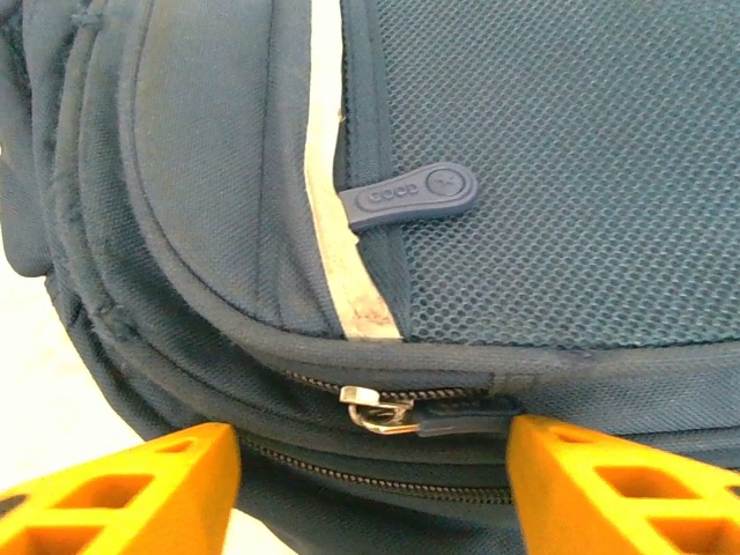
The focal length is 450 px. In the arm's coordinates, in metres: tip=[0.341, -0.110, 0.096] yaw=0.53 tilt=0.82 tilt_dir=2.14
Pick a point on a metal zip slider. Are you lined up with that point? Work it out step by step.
Metal zip slider: at (370, 407)
Spot straight below the gripper: (369, 439)
Gap right in the picture ≈ 0.001 m
Gap up in the picture ≈ 0.005 m
Picture right, in the arm's axes = (cos(yaw), sin(yaw)) = (cos(0.53), sin(0.53)) = (0.863, 0.506)
Picture up, in the arm's axes = (-sin(yaw), cos(yaw)) = (-0.506, 0.863)
Move = gap right · picture right + gap up · picture up = 0.001 · (0.863, 0.506) + 0.005 · (-0.506, 0.863) = (-0.002, 0.005) m
New position = tip + move = (0.341, -0.110) + (-0.002, 0.005) = (0.339, -0.105) m
Length of the move = √((-0.002)² + 0.005²) = 0.005 m
Lined up (within 0.02 m)? 0.005 < 0.02, so yes
